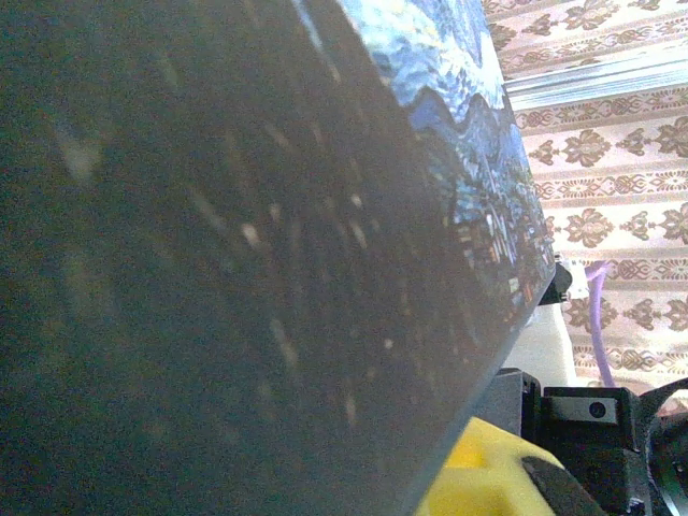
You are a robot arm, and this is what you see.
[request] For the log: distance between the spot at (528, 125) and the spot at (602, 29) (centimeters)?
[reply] That's roughly 18.2 cm.
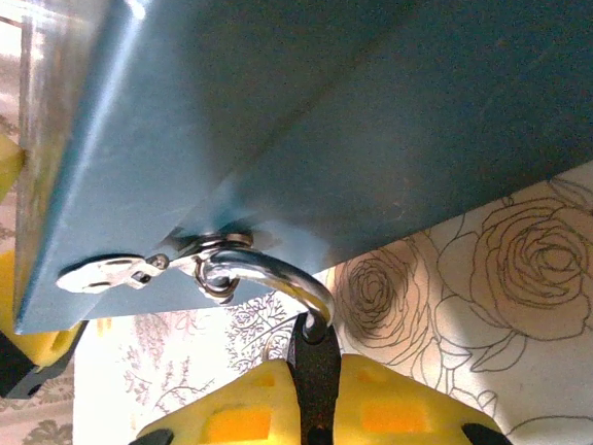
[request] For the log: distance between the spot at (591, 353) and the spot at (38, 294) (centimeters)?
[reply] That's roughly 10.8 cm.
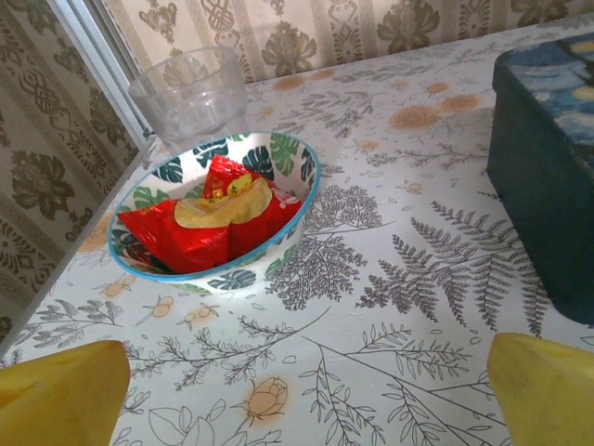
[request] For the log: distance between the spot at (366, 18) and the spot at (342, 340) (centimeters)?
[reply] That's roughly 37.6 cm.
